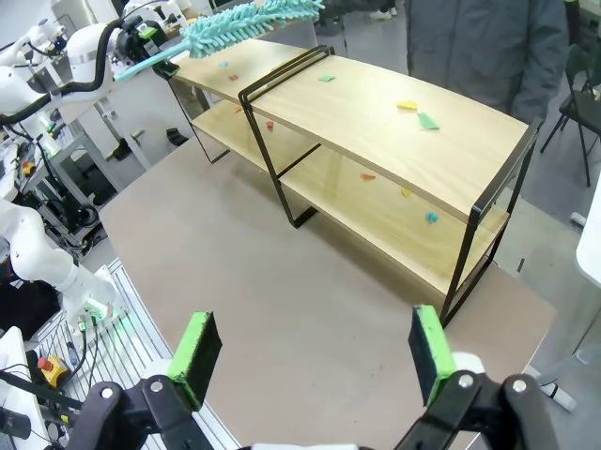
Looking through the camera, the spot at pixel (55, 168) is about 174.1 cm away.
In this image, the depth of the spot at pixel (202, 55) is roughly 52.8 cm.
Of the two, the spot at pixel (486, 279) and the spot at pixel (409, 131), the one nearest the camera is the spot at pixel (409, 131).
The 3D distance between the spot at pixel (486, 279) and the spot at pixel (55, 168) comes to 229.9 cm.
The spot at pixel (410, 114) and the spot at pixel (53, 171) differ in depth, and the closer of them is the spot at pixel (410, 114).
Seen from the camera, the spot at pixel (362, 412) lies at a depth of 52.0 cm.
